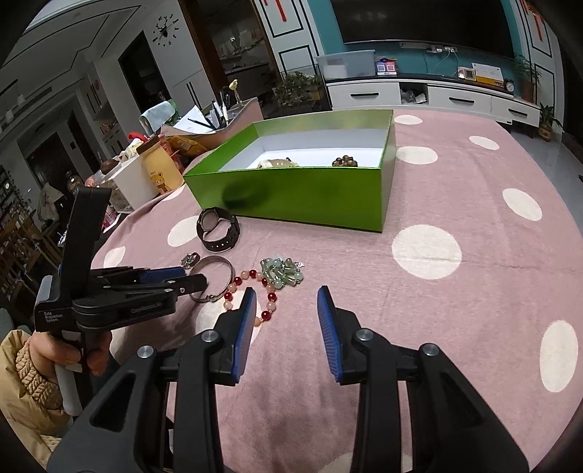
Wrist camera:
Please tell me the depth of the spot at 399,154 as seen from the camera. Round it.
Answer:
32 cm
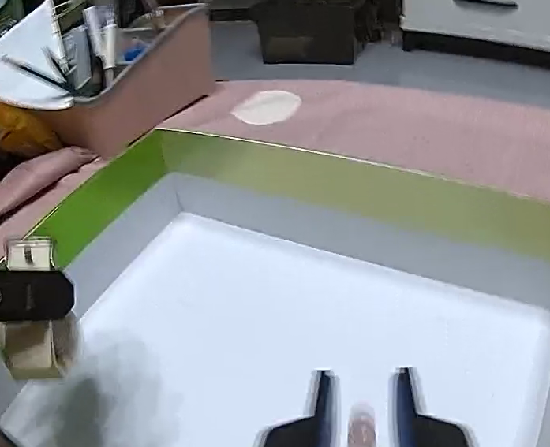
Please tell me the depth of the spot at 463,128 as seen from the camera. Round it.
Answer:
41 cm
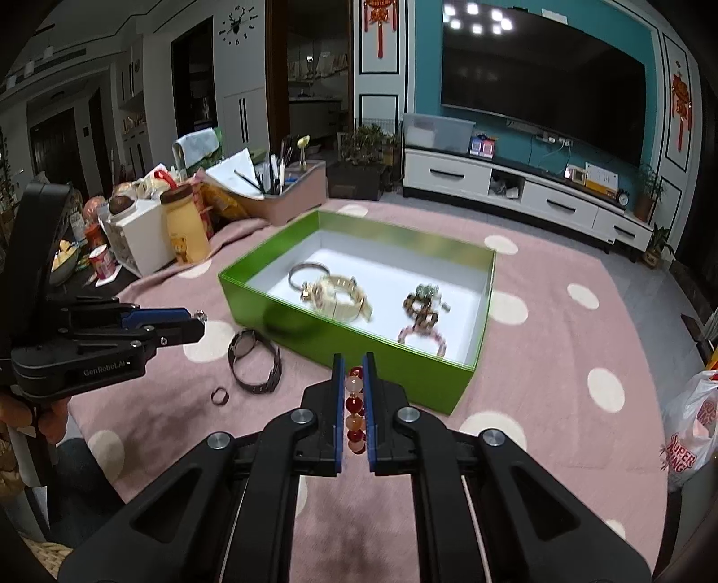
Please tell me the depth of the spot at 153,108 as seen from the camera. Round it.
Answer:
220 cm
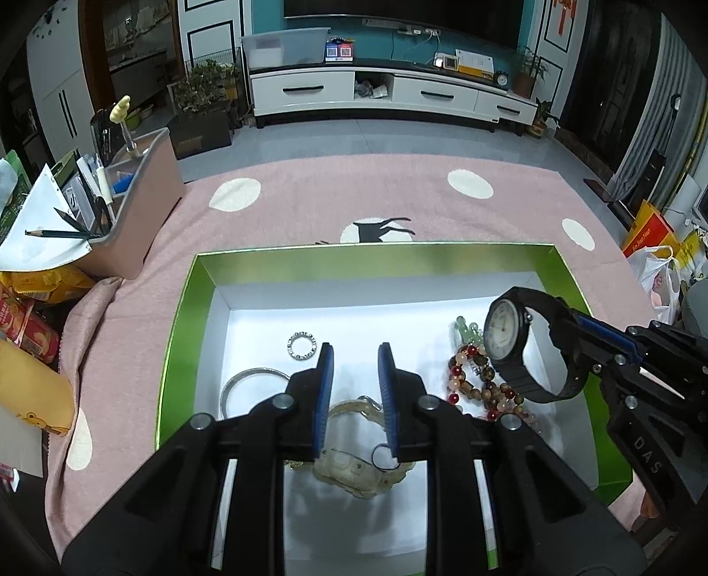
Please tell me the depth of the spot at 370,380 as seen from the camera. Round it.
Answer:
19 cm
